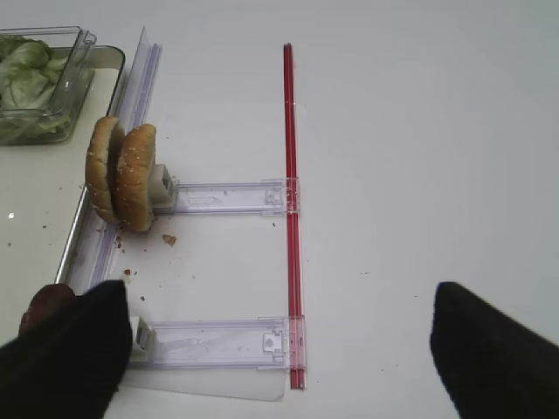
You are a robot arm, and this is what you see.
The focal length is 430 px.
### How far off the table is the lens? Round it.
Roughly 33cm.

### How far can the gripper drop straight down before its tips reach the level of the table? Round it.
Roughly 21cm.

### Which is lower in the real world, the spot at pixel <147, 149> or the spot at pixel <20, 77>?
The spot at pixel <20, 77>.

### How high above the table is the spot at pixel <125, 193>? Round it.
Roughly 7cm.

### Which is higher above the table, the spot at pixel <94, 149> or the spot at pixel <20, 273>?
The spot at pixel <94, 149>.

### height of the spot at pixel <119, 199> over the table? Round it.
Roughly 6cm.

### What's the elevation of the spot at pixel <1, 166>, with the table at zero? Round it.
Roughly 0cm.

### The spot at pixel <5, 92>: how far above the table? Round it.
Roughly 4cm.

